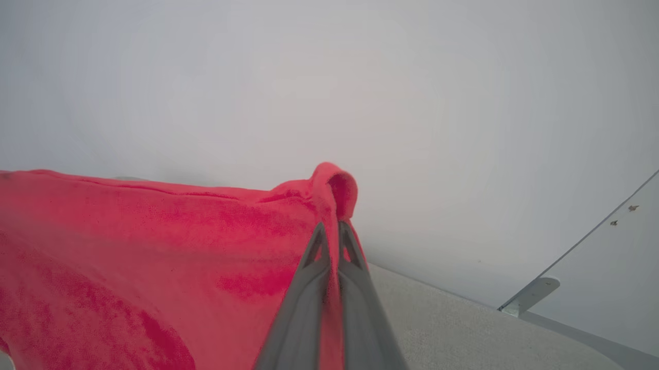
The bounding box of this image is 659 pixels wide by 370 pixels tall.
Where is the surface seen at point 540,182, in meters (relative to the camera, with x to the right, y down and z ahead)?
(0.277, -0.003, 0.327)

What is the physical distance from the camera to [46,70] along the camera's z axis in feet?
1.72

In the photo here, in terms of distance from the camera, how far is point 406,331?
0.35 m

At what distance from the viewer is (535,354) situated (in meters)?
0.34

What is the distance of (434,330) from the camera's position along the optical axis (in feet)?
1.15

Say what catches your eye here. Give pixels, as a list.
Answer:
- grey bracket [527, 295]

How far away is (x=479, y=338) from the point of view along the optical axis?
0.35 m

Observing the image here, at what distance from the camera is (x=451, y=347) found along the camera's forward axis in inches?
13.21

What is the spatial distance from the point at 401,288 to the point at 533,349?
0.628 ft

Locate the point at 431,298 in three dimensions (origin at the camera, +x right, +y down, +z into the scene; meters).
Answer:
(0.157, 0.176, 0.389)

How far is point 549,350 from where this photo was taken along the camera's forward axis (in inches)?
13.37

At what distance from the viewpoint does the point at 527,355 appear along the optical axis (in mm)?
333
